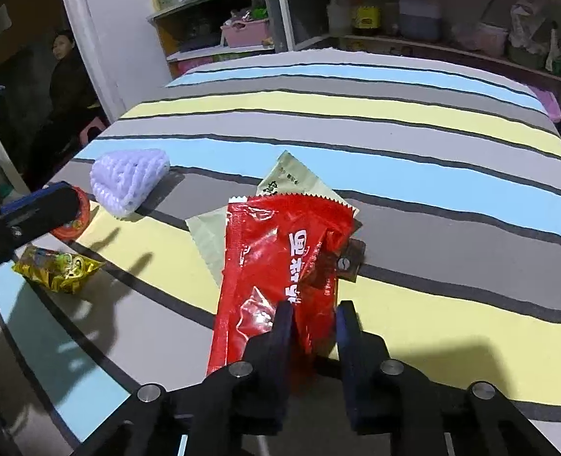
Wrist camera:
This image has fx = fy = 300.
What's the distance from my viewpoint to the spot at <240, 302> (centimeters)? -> Looks like 12.4 cm.
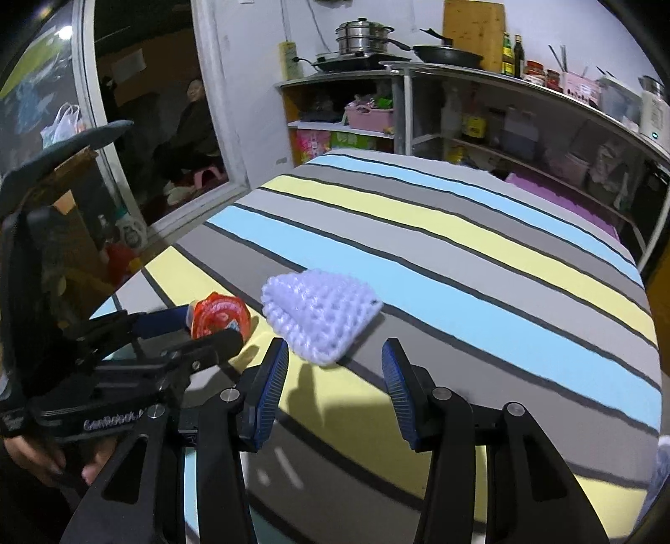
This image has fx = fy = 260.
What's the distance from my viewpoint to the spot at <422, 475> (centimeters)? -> Looks like 10.1 cm.
